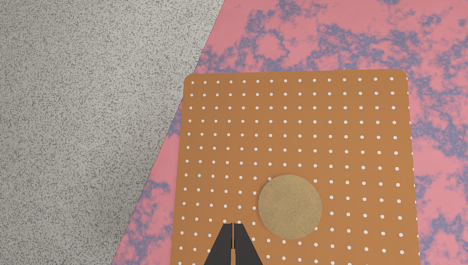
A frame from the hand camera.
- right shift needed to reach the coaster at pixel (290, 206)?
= Yes
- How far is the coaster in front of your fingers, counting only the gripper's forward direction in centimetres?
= 21.2
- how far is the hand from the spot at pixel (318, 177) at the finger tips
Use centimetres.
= 25.8
